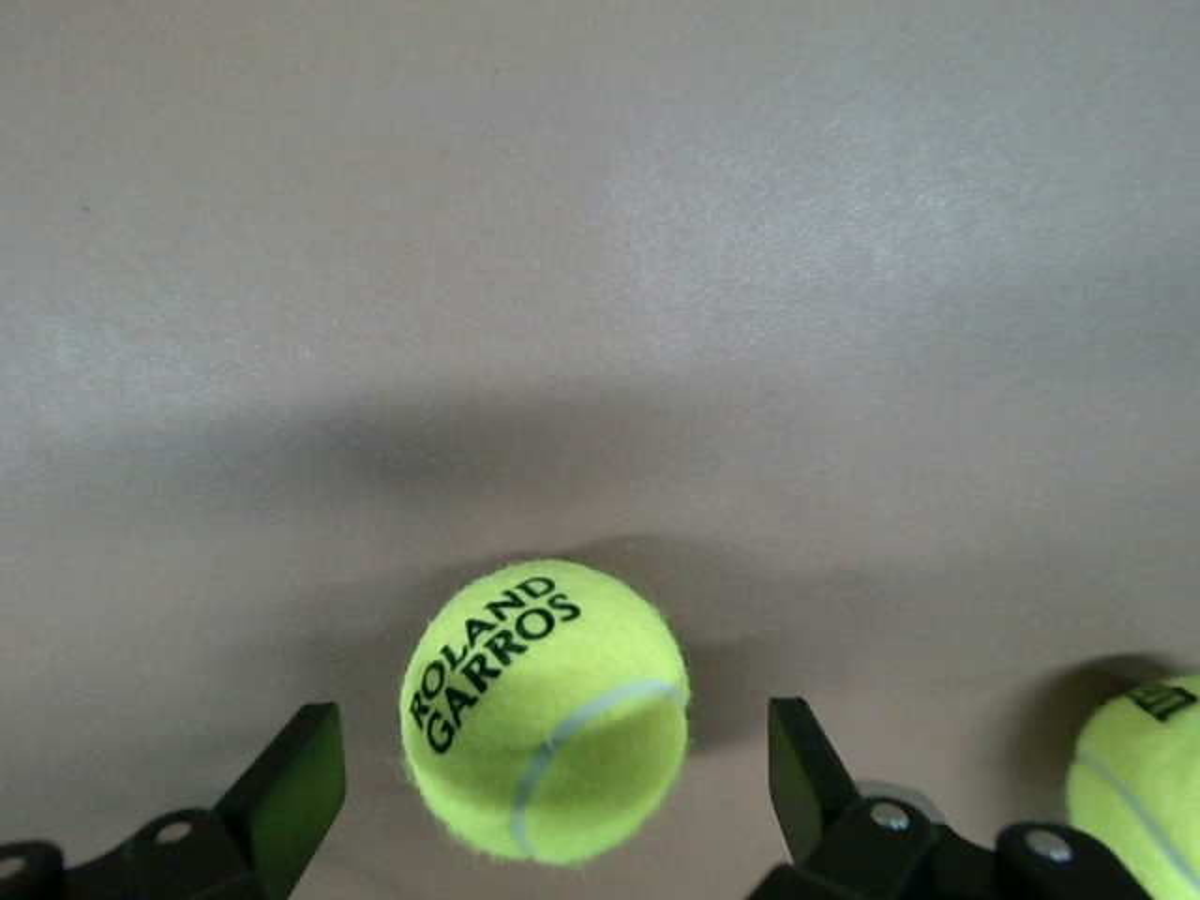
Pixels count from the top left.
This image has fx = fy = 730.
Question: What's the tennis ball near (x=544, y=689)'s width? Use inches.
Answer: 2.4 inches

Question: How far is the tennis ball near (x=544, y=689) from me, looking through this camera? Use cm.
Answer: 14.3 centimeters

